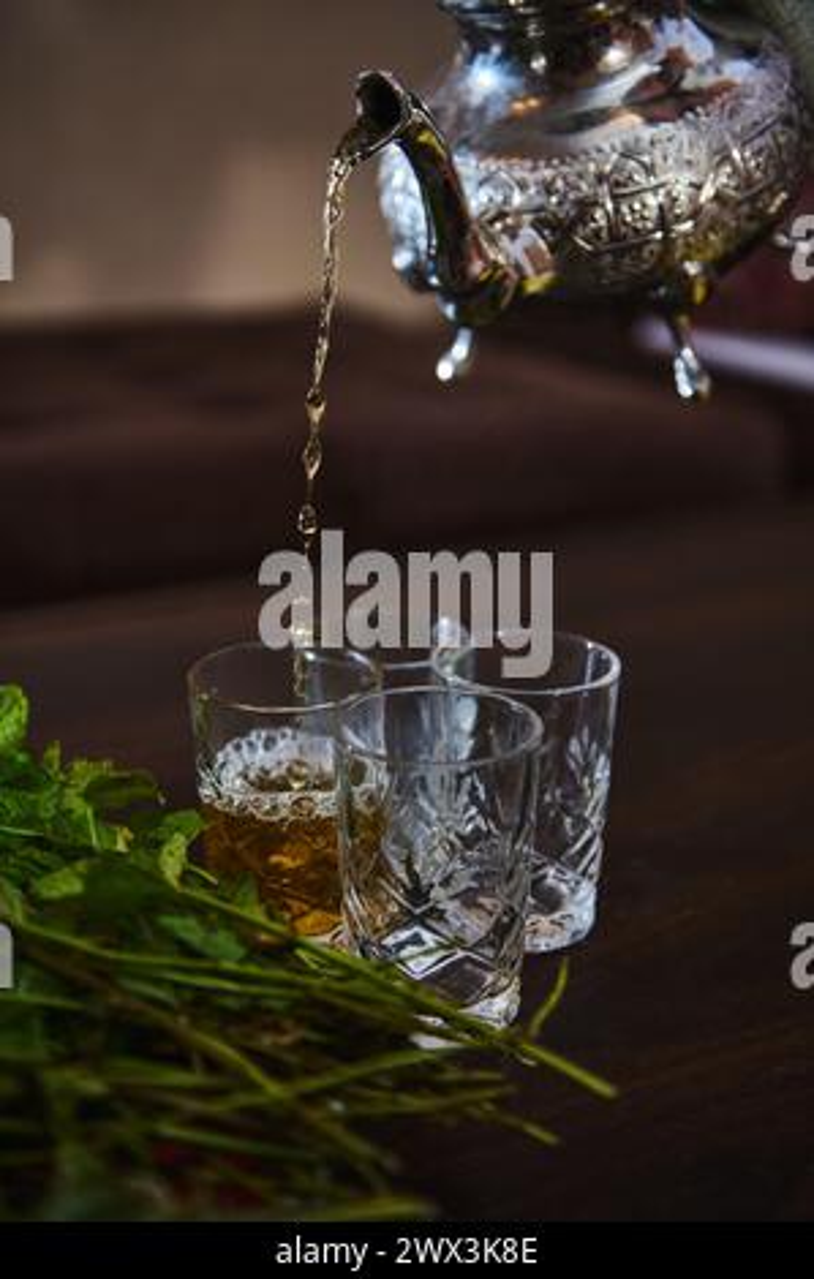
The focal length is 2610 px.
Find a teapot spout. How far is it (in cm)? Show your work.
Pixel: (442, 197)
Edges: (371, 72), (491, 319)
Apparent span = sqrt((491 - 371)**2 + (319 - 72)**2) = 275 px
True span ~ 8.2 cm
Distance from the camera = focal length * true span / apparent span = 2610 * 8.2 / 275 = 77.8 cm
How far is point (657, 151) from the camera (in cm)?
80.6
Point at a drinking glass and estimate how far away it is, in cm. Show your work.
Pixel: (439, 839)
Edges: (426, 689), (456, 1002)
Apparent span = sqrt((456 - 426)**2 + (1002 - 689)**2) = 314 px
True span ~ 8.4 cm
Distance from the camera = focal length * true span / apparent span = 2610 * 8.4 / 314 = 69.8 cm
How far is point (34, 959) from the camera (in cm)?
60.1
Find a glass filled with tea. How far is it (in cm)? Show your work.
Pixel: (276, 771)
Edges: (262, 646), (298, 932)
Apparent span = sqrt((298 - 262)**2 + (932 - 646)**2) = 288 px
True span ~ 8.1 cm
Distance from the camera = focal length * true span / apparent span = 2610 * 8.1 / 288 = 73.4 cm
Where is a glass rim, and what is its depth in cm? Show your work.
Pixel: (442, 763)
Edges: (338, 727), (543, 730)
Apparent span = sqrt((543 - 338)**2 + (730 - 727)**2) = 205 px
True span ~ 5.3 cm
Distance from the camera = focal length * true span / apparent span = 2610 * 5.3 / 205 = 67.5 cm
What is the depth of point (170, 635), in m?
1.01
